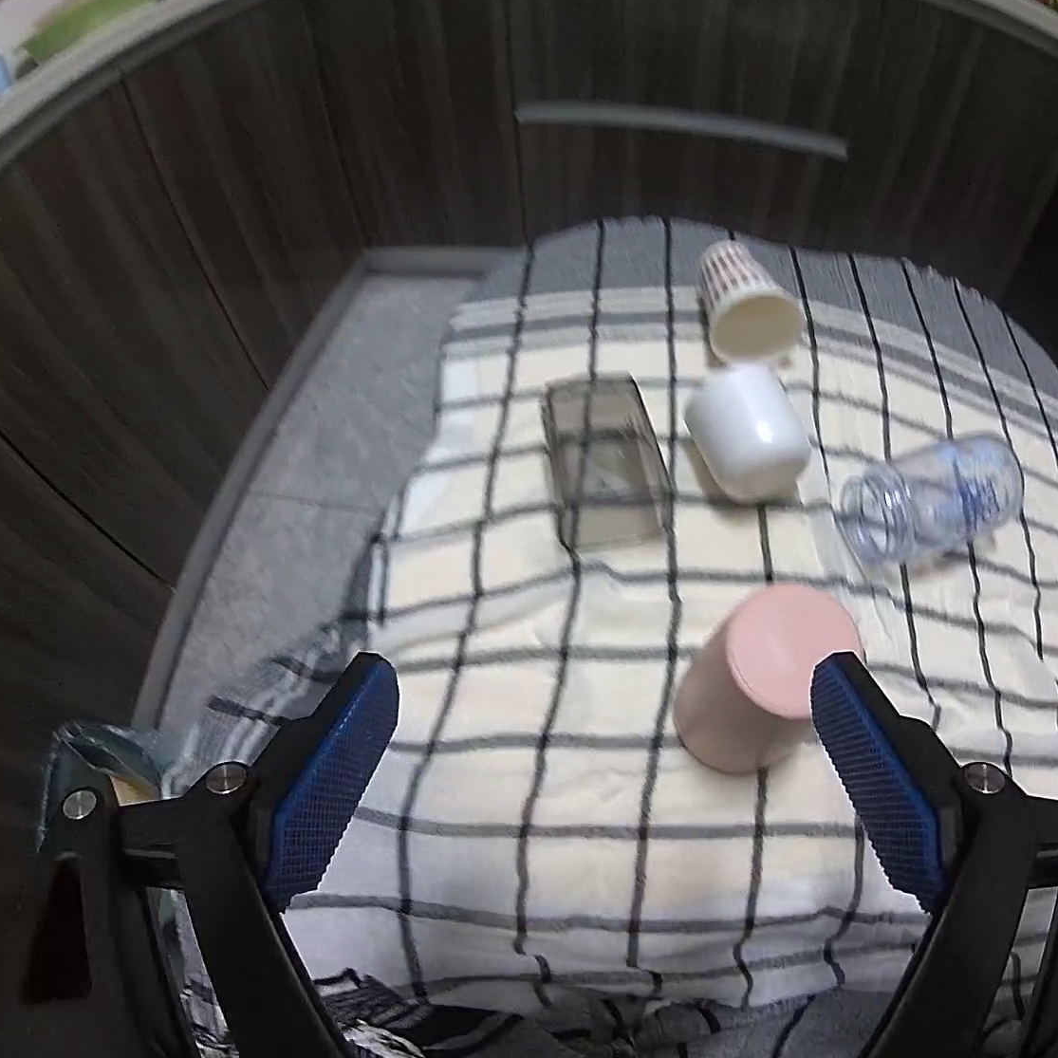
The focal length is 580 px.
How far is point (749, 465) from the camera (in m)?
0.329
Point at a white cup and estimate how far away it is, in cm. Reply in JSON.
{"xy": [751, 438], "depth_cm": 32.8}
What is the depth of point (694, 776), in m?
0.279
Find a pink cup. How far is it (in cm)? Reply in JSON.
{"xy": [745, 696], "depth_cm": 20.4}
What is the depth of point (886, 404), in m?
0.420
